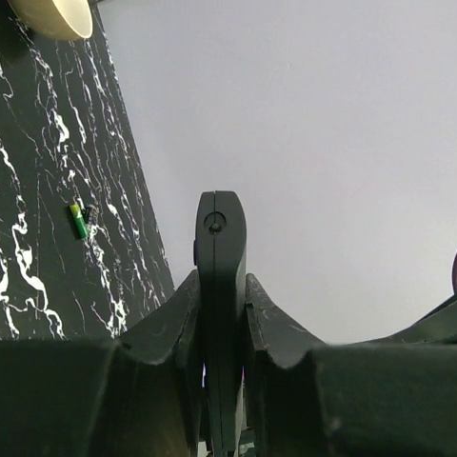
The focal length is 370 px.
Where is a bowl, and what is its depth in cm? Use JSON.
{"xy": [61, 19], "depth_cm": 41.8}
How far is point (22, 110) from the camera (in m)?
0.404
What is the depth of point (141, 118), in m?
0.796
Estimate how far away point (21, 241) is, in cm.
35.6
